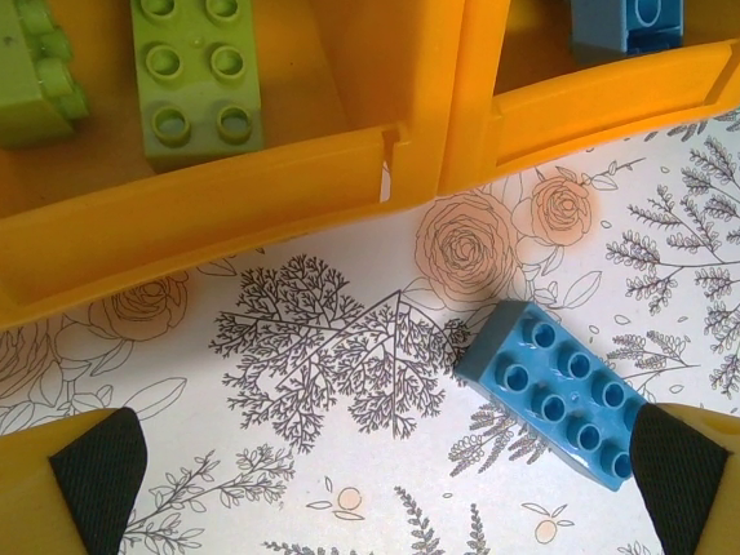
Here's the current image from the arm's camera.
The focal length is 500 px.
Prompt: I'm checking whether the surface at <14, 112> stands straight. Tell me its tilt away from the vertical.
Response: 2°

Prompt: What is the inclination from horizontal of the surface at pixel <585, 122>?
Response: 45°

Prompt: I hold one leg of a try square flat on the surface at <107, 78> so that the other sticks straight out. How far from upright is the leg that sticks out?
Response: 2°

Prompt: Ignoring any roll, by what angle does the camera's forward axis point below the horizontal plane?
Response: 75°

